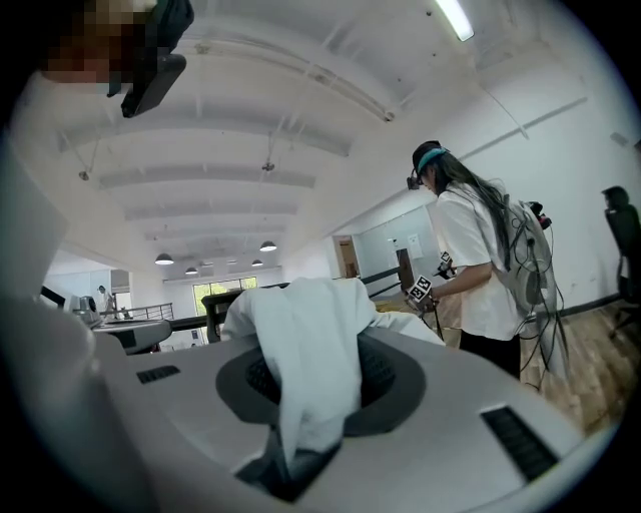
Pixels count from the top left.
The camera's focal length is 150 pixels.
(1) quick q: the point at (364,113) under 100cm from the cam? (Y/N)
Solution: N.
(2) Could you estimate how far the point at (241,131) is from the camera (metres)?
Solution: 1.879
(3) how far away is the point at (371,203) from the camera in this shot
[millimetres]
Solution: 2848
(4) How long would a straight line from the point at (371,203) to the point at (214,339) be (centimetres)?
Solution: 304.2
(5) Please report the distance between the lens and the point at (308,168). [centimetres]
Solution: 357.3
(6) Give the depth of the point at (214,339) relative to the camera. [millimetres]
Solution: 353
